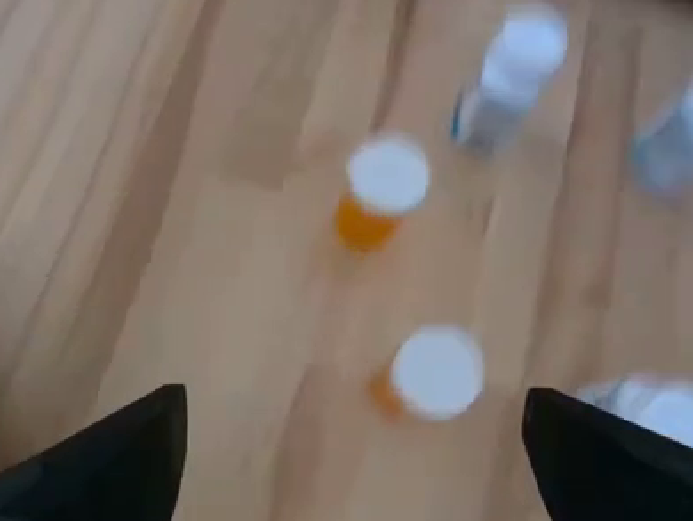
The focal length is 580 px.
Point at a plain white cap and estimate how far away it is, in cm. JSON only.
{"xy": [526, 54], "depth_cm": 32.4}
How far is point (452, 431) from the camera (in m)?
0.35
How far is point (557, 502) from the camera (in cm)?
9.6
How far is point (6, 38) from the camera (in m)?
0.38
